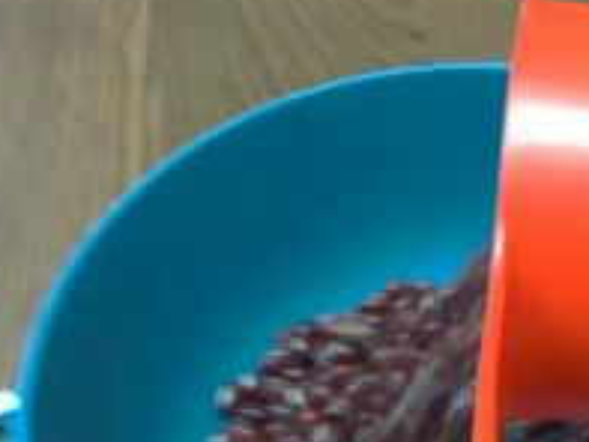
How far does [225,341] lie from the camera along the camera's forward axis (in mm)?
241

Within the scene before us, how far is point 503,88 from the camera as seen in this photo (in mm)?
238

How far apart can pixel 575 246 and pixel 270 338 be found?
15.1 centimetres

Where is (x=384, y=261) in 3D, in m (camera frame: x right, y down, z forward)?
(0.025, 0.011, 0.261)

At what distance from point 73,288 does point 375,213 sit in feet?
0.272

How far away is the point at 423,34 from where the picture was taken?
439 millimetres

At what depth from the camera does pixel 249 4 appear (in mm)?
470

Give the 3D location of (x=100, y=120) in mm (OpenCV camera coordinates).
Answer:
(-74, -40, 414)

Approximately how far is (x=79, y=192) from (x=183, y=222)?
0.162 meters

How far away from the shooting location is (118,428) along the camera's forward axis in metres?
0.208

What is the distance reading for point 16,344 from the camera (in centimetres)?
33.1

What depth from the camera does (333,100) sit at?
23.9 centimetres

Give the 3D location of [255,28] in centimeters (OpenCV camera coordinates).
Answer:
(-1.5, -8.8, 45.4)

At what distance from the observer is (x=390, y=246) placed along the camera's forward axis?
0.855 feet

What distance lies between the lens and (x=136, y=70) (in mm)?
437

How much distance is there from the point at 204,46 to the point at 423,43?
96mm
